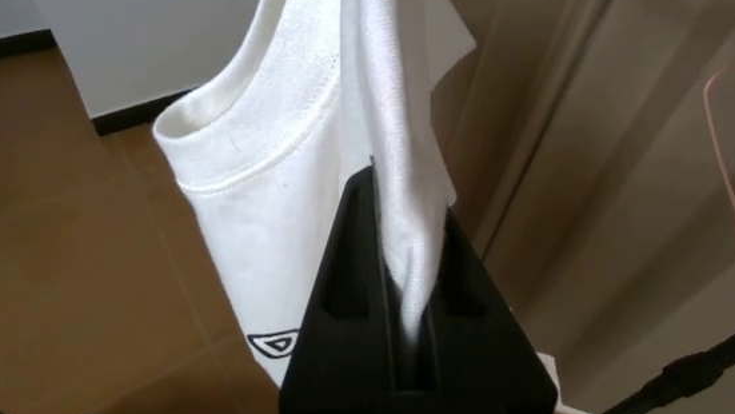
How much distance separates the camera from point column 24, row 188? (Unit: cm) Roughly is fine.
142
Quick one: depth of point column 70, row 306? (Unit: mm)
1183
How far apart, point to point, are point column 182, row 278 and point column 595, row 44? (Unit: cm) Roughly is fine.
120
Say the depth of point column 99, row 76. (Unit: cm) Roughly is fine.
149
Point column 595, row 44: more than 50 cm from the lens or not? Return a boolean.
True
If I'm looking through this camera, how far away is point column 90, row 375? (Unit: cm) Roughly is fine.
108
